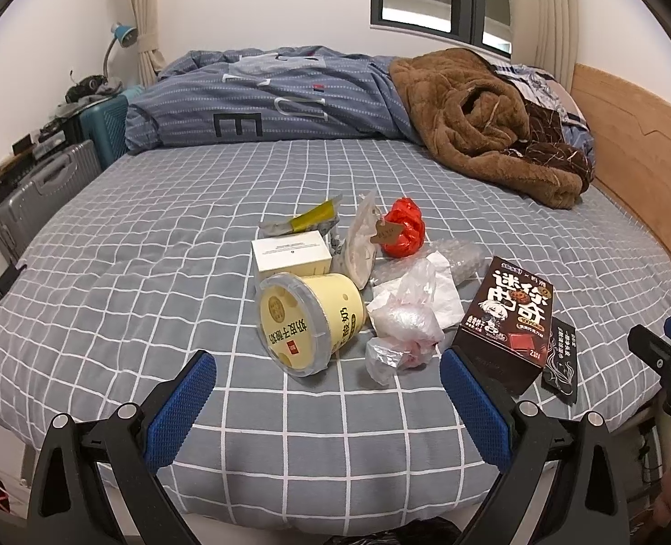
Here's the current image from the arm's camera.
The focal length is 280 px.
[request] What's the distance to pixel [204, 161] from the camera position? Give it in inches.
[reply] That's 25.9 in.
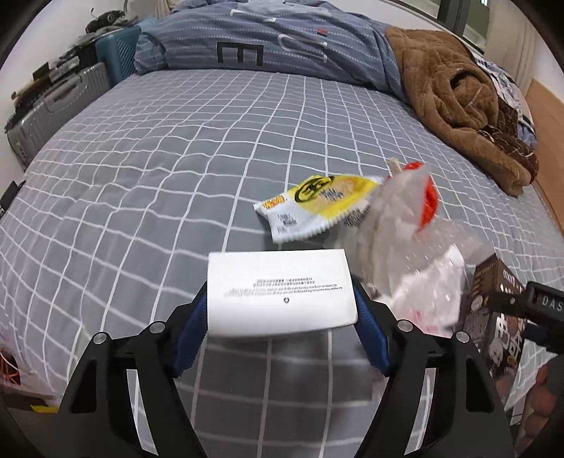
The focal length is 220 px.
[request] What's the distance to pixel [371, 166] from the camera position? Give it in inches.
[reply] That's 11.5 in.
